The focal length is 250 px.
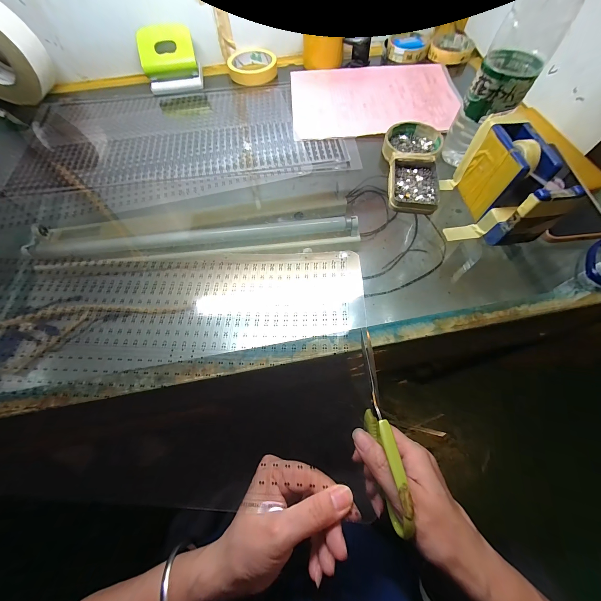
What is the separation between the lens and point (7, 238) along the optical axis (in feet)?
1.574

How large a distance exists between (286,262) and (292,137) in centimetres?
24.9

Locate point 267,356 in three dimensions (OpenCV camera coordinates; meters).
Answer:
(-0.034, 0.058, 0.264)

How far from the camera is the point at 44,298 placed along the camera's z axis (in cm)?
48.2

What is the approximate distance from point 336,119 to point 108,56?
0.471 m

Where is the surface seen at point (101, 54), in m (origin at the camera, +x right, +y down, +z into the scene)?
(-0.384, -0.476, 0.492)

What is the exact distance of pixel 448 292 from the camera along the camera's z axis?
472 millimetres

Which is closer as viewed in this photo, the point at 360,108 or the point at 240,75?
the point at 360,108

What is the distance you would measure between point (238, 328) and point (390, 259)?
362 mm

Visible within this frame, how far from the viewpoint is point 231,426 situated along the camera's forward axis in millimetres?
528

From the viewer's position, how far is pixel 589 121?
1.176 ft

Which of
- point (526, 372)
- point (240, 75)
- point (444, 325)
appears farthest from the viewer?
point (526, 372)

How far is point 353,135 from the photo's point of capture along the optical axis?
1.372 feet

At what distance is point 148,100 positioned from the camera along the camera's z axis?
19.09 inches

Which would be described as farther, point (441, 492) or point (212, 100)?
point (212, 100)

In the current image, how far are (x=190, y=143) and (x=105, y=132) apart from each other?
0.955 feet

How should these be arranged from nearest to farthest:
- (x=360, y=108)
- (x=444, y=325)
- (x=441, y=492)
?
1. (x=441, y=492)
2. (x=444, y=325)
3. (x=360, y=108)

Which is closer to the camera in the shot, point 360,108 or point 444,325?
point 444,325

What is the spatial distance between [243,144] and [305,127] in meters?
0.109

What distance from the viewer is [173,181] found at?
1.235 ft

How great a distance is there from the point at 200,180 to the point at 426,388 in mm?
994

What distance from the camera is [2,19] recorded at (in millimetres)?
397

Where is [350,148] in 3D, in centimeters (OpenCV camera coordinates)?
(7.9, -23.8, 40.0)
